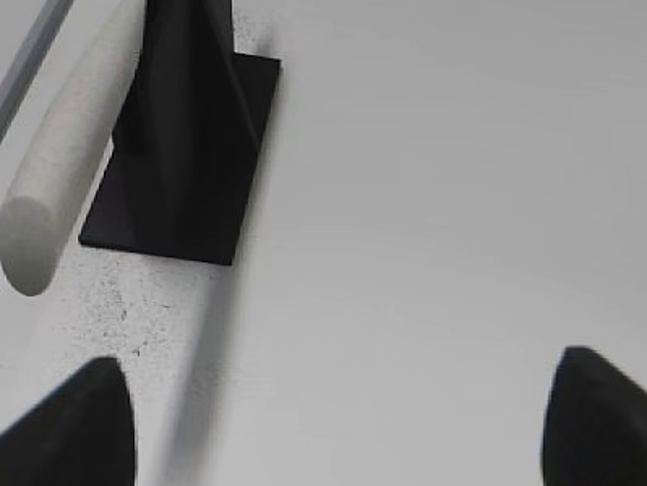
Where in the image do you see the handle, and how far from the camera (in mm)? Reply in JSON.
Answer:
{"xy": [73, 136], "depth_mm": 259}

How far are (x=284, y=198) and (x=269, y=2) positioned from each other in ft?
0.55

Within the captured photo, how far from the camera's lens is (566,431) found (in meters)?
0.11

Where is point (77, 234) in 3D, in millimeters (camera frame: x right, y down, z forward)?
(-126, -5, 415)

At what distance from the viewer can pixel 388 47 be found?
517 millimetres

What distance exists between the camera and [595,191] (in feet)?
1.49

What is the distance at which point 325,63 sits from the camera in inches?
19.83

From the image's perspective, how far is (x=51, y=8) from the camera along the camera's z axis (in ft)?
1.67

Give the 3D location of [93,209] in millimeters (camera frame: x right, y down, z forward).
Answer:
(-120, -17, 420)

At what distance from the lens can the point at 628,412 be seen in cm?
9.6

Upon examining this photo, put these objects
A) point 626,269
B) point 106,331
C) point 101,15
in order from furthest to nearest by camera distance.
point 101,15 > point 626,269 > point 106,331

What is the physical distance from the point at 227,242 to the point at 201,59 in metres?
0.09

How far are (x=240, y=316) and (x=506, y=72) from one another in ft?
0.81

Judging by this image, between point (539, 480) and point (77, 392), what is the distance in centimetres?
29.2

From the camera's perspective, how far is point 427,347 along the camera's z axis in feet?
1.27

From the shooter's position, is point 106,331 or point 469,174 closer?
point 106,331

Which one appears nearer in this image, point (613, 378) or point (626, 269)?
point (613, 378)

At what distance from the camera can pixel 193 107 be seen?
39.8 centimetres
